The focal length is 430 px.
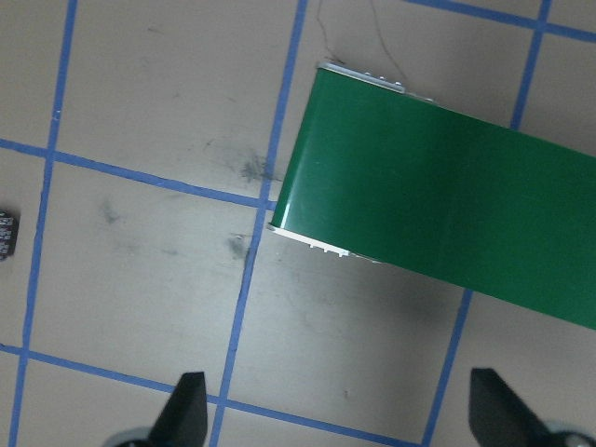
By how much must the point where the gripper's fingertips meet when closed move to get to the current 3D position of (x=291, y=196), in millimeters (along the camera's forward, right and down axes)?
(243, -21, -83)

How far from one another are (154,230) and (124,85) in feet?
0.53

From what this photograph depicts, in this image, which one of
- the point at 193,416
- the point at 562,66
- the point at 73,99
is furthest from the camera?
the point at 73,99

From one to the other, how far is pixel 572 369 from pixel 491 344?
96mm

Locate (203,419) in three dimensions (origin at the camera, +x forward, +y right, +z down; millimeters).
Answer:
(142, -32, 65)

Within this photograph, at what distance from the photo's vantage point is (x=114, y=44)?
463 millimetres

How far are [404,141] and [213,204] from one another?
0.710ft

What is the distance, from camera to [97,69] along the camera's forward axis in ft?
1.53

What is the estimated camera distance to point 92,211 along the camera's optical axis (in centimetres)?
48.7

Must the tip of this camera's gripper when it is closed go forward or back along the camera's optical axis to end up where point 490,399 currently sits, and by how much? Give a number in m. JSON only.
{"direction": "back", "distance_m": 0.031}

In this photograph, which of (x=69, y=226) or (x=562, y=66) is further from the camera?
(x=69, y=226)

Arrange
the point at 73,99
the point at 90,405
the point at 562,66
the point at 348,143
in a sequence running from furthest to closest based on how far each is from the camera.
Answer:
the point at 90,405 → the point at 73,99 → the point at 562,66 → the point at 348,143

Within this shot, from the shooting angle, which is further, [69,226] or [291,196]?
[69,226]

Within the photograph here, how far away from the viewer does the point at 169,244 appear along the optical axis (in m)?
0.49

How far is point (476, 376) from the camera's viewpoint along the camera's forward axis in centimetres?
14.0

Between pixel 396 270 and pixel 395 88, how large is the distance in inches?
7.69

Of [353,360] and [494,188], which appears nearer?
[494,188]

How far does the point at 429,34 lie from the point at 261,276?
1.030 feet

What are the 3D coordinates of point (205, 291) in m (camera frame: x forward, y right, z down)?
(0.491, -0.110, 0.078)

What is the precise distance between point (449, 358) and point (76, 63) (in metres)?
0.53

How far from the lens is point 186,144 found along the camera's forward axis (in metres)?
0.47

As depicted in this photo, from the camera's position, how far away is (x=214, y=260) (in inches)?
19.13

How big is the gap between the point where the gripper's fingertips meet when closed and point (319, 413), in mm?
380

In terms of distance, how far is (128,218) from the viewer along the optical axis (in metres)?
0.48

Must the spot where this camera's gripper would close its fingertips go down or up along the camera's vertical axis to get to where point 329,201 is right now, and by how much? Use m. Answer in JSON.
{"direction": "up", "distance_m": 0.078}

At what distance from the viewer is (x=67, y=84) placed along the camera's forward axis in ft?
1.54

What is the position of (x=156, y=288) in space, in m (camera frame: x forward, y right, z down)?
(0.494, -0.166, 0.075)
